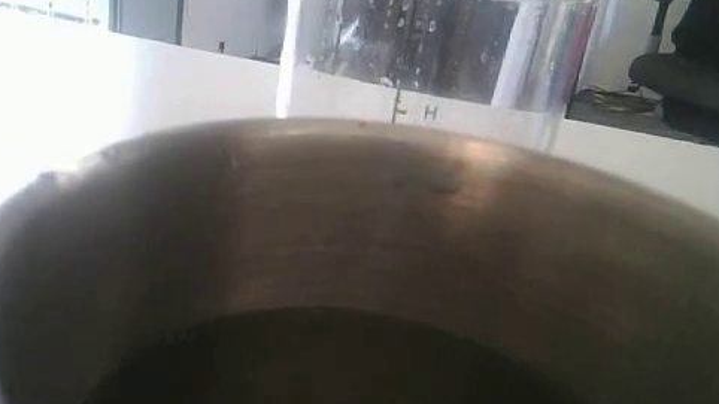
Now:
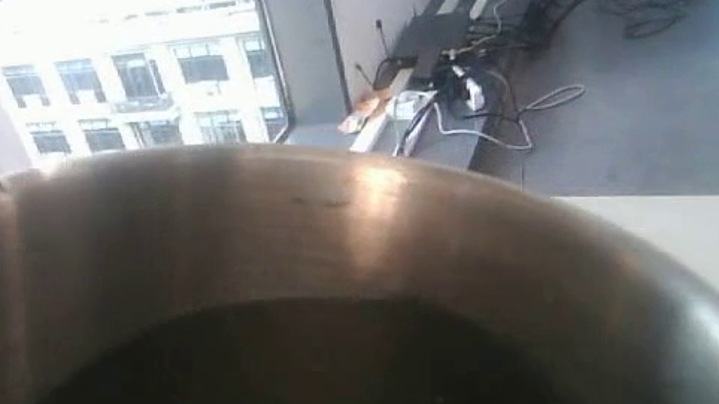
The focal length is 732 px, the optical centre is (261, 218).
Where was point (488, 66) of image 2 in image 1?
hidden
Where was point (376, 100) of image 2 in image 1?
hidden
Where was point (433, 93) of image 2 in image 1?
hidden
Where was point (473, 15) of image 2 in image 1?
hidden
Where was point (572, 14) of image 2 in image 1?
hidden
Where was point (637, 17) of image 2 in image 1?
hidden
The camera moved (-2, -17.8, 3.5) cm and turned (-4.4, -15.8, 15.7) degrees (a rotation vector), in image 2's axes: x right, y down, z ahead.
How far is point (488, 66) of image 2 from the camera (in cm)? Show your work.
Same point in image 1: hidden, so can't triangulate
Depth by eye ≈ 228.3 cm
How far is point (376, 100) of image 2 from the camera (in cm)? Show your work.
Same point in image 1: hidden, so can't triangulate
Depth by eye ≈ 226.4 cm
